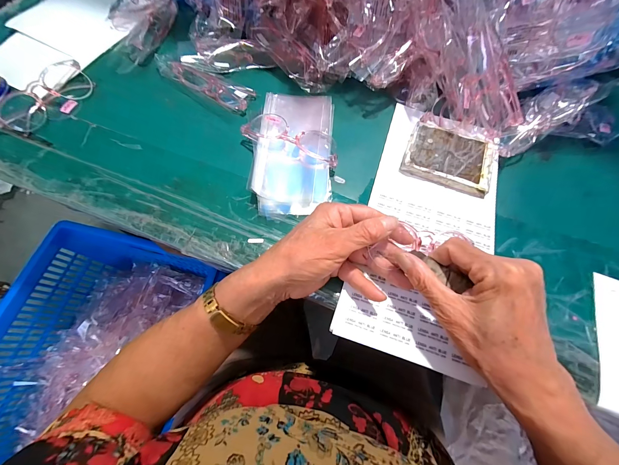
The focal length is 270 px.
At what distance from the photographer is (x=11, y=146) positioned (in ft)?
1.068

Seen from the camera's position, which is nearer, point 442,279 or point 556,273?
point 442,279

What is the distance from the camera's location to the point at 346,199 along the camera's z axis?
31.8 centimetres

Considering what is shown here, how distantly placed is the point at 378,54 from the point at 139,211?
0.339 metres

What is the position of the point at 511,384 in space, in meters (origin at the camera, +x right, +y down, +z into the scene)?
(0.141, 0.106, 0.187)

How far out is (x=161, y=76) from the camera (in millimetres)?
379

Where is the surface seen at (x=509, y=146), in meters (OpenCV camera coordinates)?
(0.240, -0.103, 0.321)

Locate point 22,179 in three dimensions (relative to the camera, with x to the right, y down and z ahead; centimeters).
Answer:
(-33.7, -6.2, 31.4)

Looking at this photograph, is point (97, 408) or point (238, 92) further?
point (238, 92)

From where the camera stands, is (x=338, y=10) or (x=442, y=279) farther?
(x=338, y=10)

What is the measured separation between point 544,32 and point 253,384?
1.746 feet

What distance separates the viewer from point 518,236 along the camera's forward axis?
30.2cm

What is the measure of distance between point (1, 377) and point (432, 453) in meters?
0.948

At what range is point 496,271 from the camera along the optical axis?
7.51 inches

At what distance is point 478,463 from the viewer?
624 mm

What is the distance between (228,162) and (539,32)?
0.393m

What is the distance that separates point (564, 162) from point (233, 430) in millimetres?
497

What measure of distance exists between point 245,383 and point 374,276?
21.2 cm

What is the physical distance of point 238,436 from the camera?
0.751 ft

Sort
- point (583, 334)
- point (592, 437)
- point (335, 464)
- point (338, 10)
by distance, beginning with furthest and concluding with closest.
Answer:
point (338, 10) → point (583, 334) → point (335, 464) → point (592, 437)

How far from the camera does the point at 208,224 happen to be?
0.298 m

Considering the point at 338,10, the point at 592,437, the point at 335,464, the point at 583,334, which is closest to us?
the point at 592,437

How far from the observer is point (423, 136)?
0.332 metres
